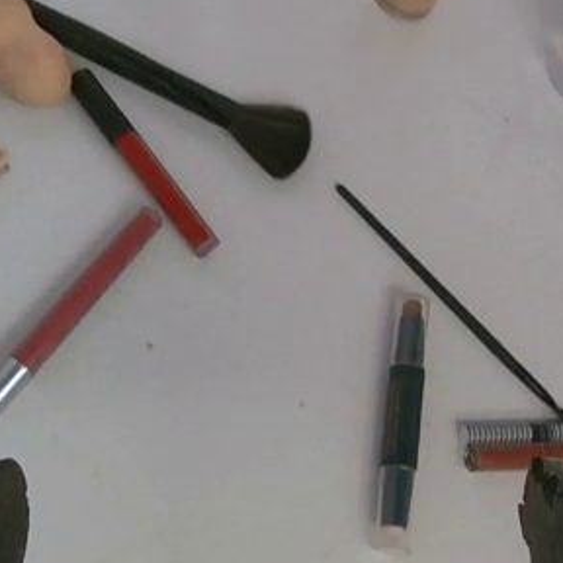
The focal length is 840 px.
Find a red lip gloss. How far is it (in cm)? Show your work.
Position in the image: (90, 92)
Opposite edges: (74, 73), (211, 252)
Span in pixels = sqrt((211 - 74)^2 + (252 - 73)^2) = 225 px
Actual span ≈ 10.6 cm
Depth = focal length * actual span / span in pixels = 840 * 10.6 / 225 = 39.6 cm
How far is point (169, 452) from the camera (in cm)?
35.9
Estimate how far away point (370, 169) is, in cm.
43.0
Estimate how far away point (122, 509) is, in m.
0.346
